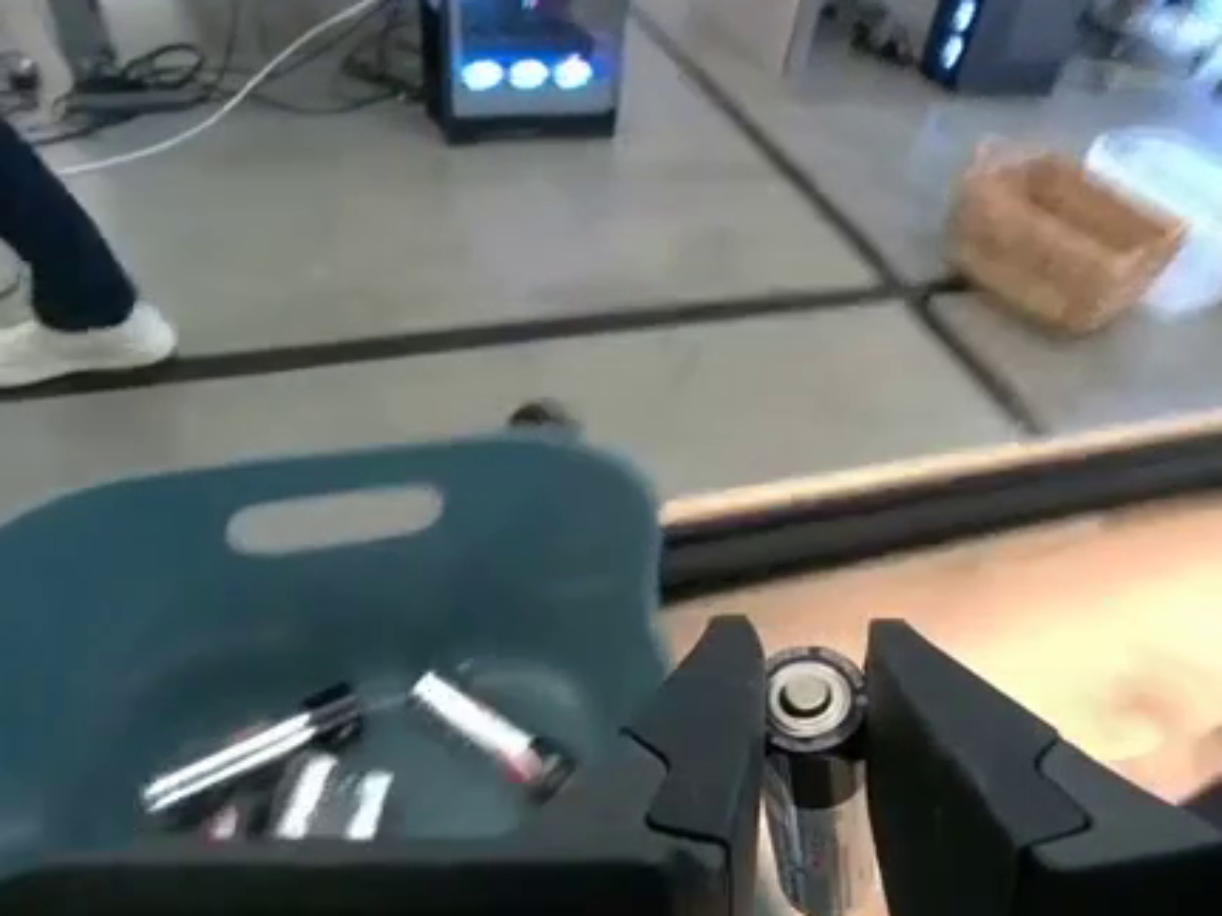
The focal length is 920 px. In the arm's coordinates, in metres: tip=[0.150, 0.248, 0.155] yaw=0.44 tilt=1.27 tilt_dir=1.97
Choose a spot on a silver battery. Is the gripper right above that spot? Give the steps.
Silver battery: at (806, 769)
Where the gripper would land: (817, 667)
Gap right in the image ≈ -0.001 m
Gap up in the image ≈ -0.013 m
Image right, in the arm's axes = (cos(yaw), sin(yaw)) = (cos(0.44), sin(0.44)) = (0.905, 0.426)
Image up, in the arm's axes = (-sin(yaw), cos(yaw)) = (-0.426, 0.905)
Move = gap right · image right + gap up · image up = -0.001 · (0.905, 0.426) + (-0.013) · (-0.426, 0.905) = (0.005, -0.012) m
New position = tip + move = (0.150, 0.248) + (0.005, -0.012) = (0.155, 0.236) m
Distance to move = √(0.005² + (-0.012)²) = 0.013 m
Lined up (within 0.02 m)? 0.013 < 0.02, so yes
